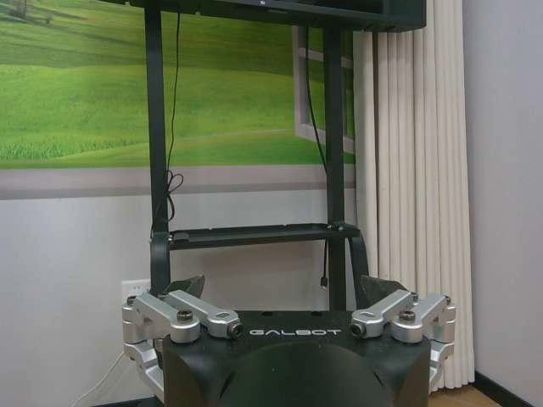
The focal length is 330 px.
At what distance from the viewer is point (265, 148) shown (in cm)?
106.7

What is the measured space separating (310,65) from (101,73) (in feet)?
2.09

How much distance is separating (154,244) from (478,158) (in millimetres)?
1022

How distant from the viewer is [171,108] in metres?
1.00

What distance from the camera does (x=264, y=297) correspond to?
3.590ft

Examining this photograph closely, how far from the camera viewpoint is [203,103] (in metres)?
1.01

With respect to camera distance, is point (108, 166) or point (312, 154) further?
point (312, 154)

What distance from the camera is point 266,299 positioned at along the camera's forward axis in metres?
1.10

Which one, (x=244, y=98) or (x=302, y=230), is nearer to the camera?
(x=302, y=230)

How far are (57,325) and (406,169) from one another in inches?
45.10

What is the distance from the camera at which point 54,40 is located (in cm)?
91.6

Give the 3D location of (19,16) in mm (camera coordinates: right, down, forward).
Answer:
(-671, -518, 895)

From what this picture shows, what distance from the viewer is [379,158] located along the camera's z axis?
101.4 centimetres

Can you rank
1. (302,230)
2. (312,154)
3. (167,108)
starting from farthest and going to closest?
(312,154) > (167,108) > (302,230)

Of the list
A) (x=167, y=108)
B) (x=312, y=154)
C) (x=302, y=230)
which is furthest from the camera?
(x=312, y=154)

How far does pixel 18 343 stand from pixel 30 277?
0.628ft

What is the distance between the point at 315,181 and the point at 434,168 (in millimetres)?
379

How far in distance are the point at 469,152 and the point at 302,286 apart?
2.346ft

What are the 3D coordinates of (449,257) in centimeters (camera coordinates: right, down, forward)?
(59.5, 16.4, 107.5)

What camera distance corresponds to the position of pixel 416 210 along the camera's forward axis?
1047 mm

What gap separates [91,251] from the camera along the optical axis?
0.97 meters

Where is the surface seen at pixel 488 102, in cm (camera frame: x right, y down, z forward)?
(69.0, -32.7, 102.1)
